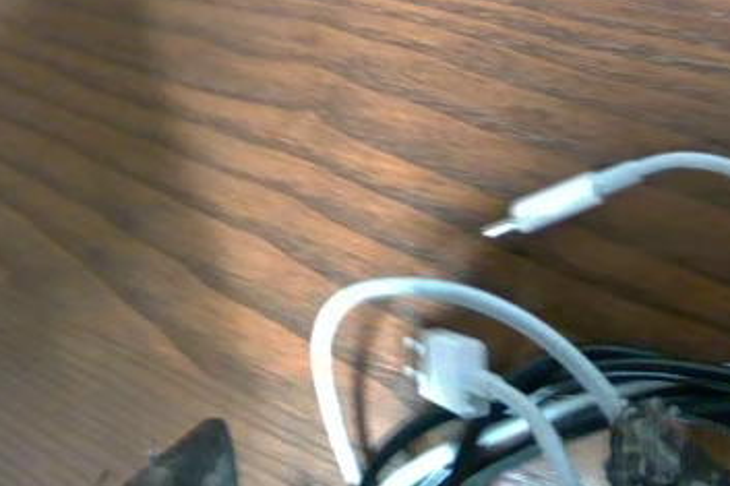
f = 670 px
> In a top-to-bottom list of what's in the photo, would the plug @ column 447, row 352 be placed ahead of the wood grain?
No
> In image pixel coordinates, with x growing rightward, does the plug have a larger x value than the wood grain?
Yes
> If the arm picks up the wood grain and sets it down on the plug, is its sideways motion in the image rightward?
Yes
> Sweeping upward from the bottom border of the picture, would the plug be reached before the wood grain?
Yes
